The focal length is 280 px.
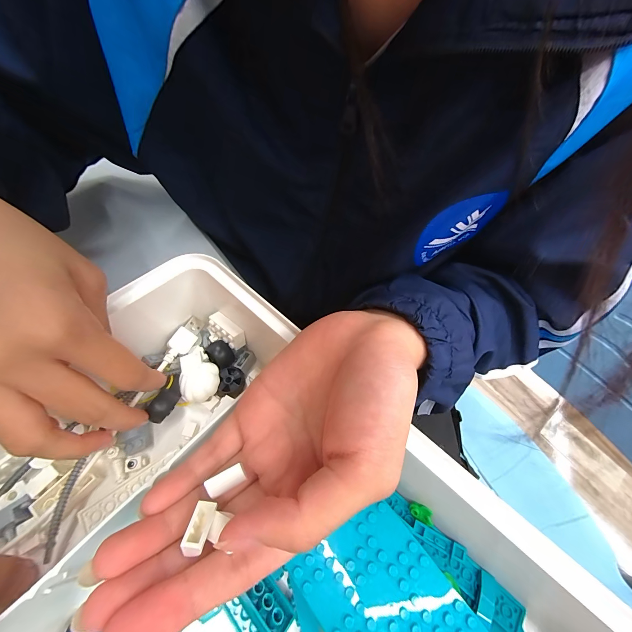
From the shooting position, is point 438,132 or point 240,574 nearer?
point 240,574

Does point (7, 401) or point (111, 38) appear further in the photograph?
point (111, 38)

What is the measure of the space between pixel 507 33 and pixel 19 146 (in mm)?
264

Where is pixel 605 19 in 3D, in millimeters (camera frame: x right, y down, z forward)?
(119, -122, 117)

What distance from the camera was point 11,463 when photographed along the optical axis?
0.576 feet

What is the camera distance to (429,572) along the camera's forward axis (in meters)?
0.153

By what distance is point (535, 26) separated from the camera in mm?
121

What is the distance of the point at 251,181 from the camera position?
242mm

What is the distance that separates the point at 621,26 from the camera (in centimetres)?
11.7

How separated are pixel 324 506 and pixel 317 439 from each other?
0.117ft

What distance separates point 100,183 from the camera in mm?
344

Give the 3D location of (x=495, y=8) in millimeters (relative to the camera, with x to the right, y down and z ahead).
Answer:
(75, -129, 119)

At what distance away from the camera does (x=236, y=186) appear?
0.816 feet

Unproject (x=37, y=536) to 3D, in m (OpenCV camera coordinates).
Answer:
(-0.161, 0.127, 0.164)

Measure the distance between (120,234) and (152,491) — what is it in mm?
288

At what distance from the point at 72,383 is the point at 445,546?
0.225m

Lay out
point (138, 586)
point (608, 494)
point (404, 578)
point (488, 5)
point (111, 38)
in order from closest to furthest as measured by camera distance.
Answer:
point (138, 586), point (488, 5), point (404, 578), point (111, 38), point (608, 494)

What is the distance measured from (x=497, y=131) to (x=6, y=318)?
0.817 ft

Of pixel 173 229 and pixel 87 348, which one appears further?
pixel 173 229

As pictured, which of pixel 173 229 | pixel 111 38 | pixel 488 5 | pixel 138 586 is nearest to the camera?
pixel 138 586

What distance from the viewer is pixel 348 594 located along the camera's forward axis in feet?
0.487

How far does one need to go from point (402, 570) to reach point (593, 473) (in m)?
0.976

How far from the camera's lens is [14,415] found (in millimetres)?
128
